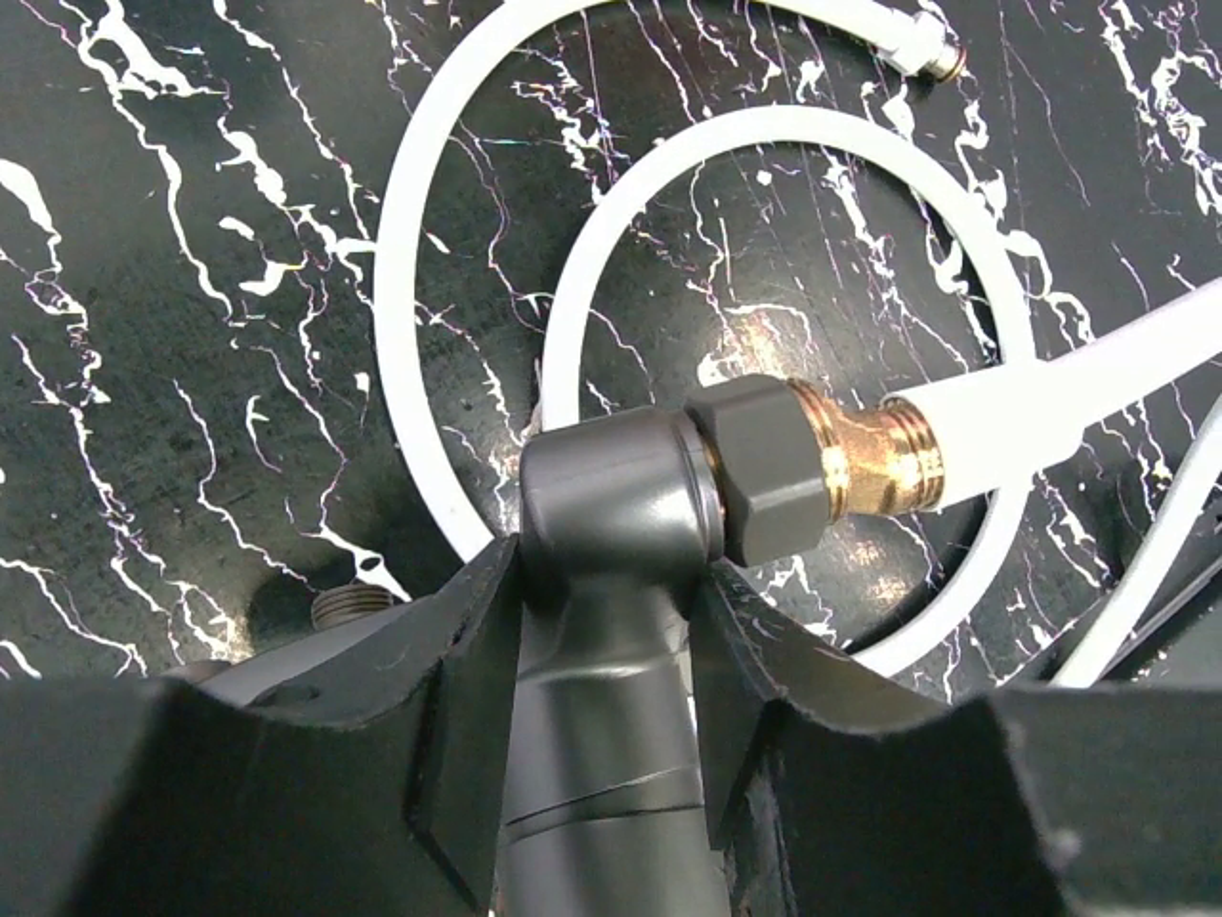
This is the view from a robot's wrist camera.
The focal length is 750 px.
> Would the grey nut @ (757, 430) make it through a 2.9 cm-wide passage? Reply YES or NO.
YES.
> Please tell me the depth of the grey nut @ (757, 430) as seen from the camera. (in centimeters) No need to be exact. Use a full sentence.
Seen from the camera, the grey nut @ (757, 430) lies at a depth of 11 cm.
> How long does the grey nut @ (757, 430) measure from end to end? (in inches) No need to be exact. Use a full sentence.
The actual length of the grey nut @ (757, 430) is close to 1 in.
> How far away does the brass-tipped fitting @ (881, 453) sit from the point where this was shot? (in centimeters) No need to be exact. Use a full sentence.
The brass-tipped fitting @ (881, 453) has a depth from the camera of 12 cm.
